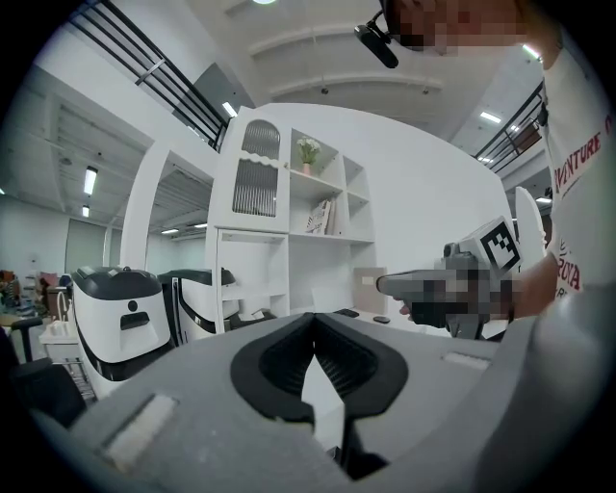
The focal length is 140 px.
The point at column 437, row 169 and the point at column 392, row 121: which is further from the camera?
the point at column 392, row 121
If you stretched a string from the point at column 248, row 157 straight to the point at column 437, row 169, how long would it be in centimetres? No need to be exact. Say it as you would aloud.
one hundred fifty-eight centimetres
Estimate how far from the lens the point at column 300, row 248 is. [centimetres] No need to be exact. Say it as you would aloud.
one hundred four centimetres
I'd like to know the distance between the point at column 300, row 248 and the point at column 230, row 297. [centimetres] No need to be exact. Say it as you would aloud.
sixty-three centimetres
